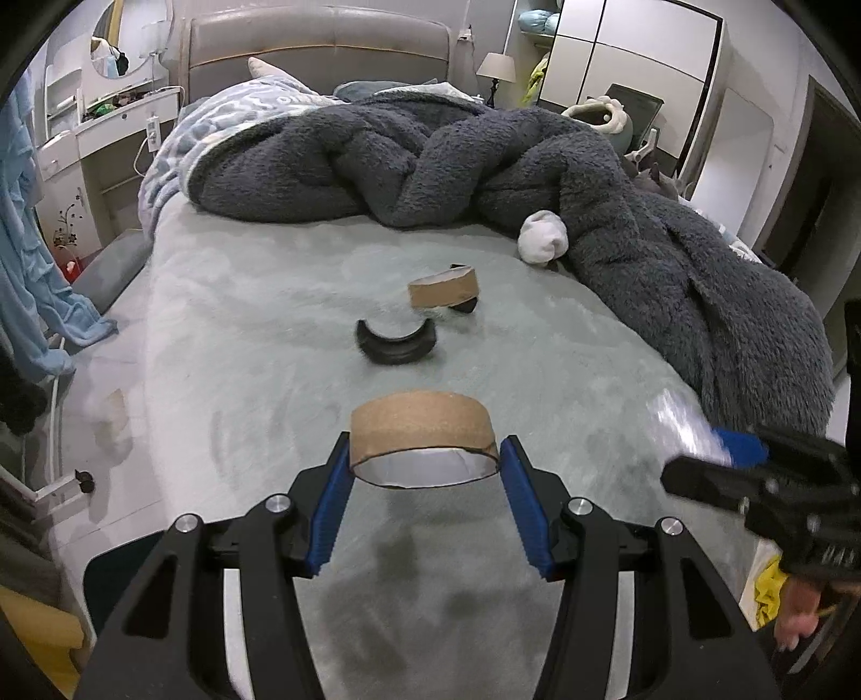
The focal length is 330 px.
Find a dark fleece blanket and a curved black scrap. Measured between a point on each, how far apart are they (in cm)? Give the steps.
Dark fleece blanket: pixel (673, 258), depth ≈ 27.4 cm
Curved black scrap: pixel (396, 343), depth ≈ 21.8 cm
Offset across the image ≈ 30.4 cm
Depth offset = 27.4 - 21.8 = 5.6 cm
Distance = √(offset across the image² + depth offset²) = √(30.4² + 5.6²) = 30.9 cm
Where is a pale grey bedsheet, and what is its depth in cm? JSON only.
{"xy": [241, 323], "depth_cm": 22.5}
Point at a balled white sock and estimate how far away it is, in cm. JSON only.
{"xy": [542, 237], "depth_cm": 30.1}
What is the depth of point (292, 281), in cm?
26.2
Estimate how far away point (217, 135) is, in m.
0.298
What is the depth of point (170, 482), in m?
0.147
